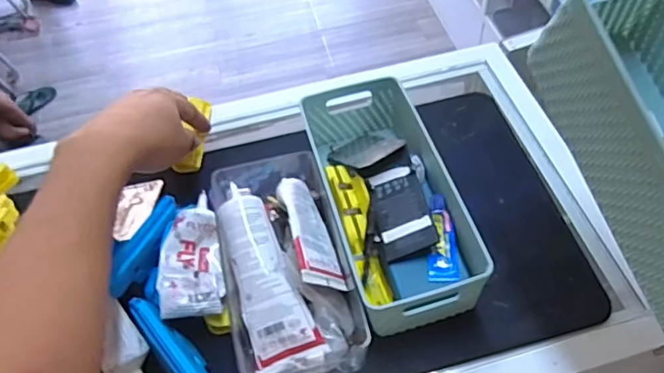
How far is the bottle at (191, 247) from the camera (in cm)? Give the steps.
Opposite edges: (203, 190), (219, 313)
Physical span ≈ 10.5 cm
Span in the image = √((219 - 203)² + (313 - 190)²) = 124 px
Focal length ≈ 530 px
Distance from the camera = focal length × physical span / span in the image = 530 × 10.5 / 124 = 44.9 cm
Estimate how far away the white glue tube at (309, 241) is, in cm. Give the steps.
Opposite edges: (285, 178), (327, 286)
Physical span ≈ 10.0 cm
Span in the image = √((327 - 285)² + (286 - 178)²) = 116 px
Distance from the camera = focal length × physical span / span in the image = 530 × 10.0 / 116 = 45.7 cm
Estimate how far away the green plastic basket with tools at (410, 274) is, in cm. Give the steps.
Opposite edges: (343, 81), (436, 321)
Physical span ≈ 23.7 cm
Span in the image = √((436 - 343)² + (321 - 81)²) = 257 px
Distance from the camera = focal length × physical span / span in the image = 530 × 23.7 / 257 = 48.9 cm
